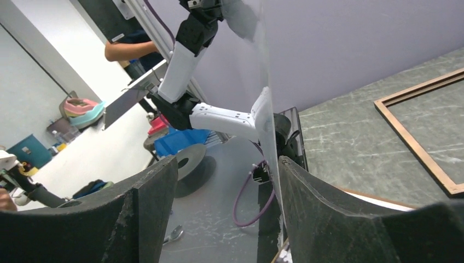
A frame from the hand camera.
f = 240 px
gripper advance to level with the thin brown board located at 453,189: 3.5 inches.
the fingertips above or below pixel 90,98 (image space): Below.
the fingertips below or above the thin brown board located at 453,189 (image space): Above.
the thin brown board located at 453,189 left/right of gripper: Right.
